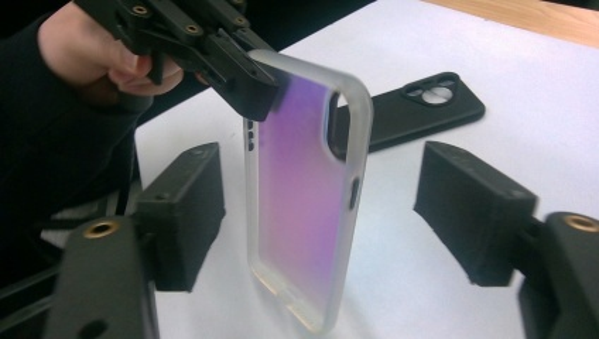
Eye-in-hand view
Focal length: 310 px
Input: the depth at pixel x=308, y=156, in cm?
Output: Approximately 13.7 cm.
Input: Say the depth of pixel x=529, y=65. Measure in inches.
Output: Approximately 12.7 in.
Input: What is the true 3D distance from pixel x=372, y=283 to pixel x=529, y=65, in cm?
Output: Approximately 28.9 cm.
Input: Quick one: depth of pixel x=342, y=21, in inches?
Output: Approximately 20.7 in.
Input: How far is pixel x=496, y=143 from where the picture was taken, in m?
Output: Approximately 0.272 m.
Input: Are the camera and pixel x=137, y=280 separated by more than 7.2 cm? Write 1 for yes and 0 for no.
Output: 0
